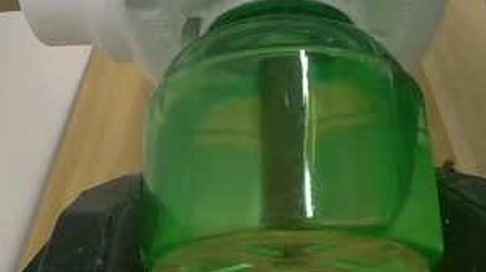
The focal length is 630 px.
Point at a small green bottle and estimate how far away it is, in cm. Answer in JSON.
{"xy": [291, 175], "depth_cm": 7.4}
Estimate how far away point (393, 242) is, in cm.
7.4
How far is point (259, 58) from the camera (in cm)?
7.9
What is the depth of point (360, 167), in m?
0.075
